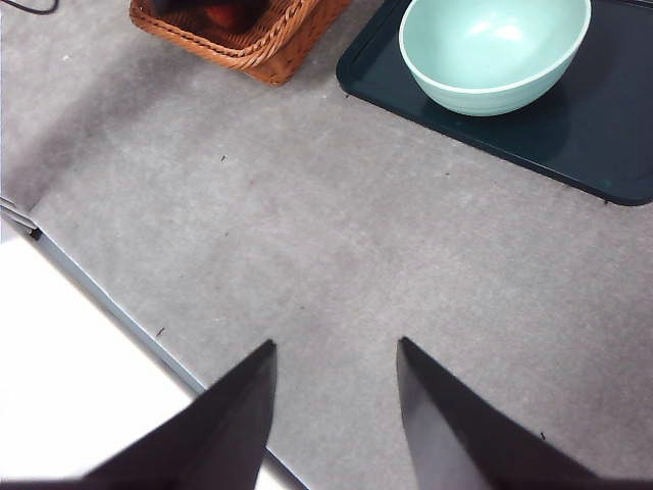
(1) to point at the dark tray @ x=586, y=135 how must the gripper move in left right and up down
(A) right: 17.0 centimetres, then up: 2.7 centimetres (B) left: 17.0 centimetres, then up: 2.7 centimetres (C) right: 17.0 centimetres, then down: 2.7 centimetres (D) left: 17.0 centimetres, then down: 2.7 centimetres
Solution: (A) right: 17.0 centimetres, then up: 2.7 centimetres
(2) For the hand to aim right at the teal bowl @ x=484, y=56, up or down according to its camera?
(A) down (B) up
Solution: (B) up
(3) If we only count the gripper's forward direction, how far is the teal bowl @ x=484, y=56 from the fingertips?
(A) 28.8 centimetres (B) 19.8 centimetres
Solution: (A) 28.8 centimetres
(4) Work out where to send the fingers, relative to themselves, to reach the basket @ x=270, y=51.
(A) right: 5.0 centimetres, then up: 8.2 centimetres, then forward: 28.6 centimetres (B) right: 5.0 centimetres, then down: 8.2 centimetres, then forward: 28.6 centimetres (C) left: 5.0 centimetres, then down: 8.2 centimetres, then forward: 28.6 centimetres (D) left: 5.0 centimetres, then up: 8.2 centimetres, then forward: 28.6 centimetres
Solution: (D) left: 5.0 centimetres, then up: 8.2 centimetres, then forward: 28.6 centimetres
(5) Is the gripper going to be short of the dark tray @ x=586, y=135 even after moving 13 centimetres in the direction it points?
(A) No (B) Yes
Solution: (B) Yes
(6) Need the left-right offset of the teal bowl @ x=484, y=56 wrt the fingertips.
(A) left: 11.7 centimetres (B) right: 11.7 centimetres
Solution: (B) right: 11.7 centimetres
